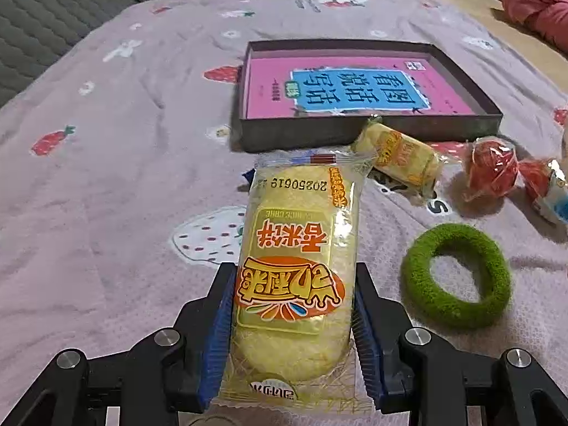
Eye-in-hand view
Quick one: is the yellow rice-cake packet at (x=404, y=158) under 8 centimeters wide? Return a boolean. True
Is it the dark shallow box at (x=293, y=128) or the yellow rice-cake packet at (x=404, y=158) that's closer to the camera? The yellow rice-cake packet
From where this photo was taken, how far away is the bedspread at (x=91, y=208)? Around 26.2 centimeters
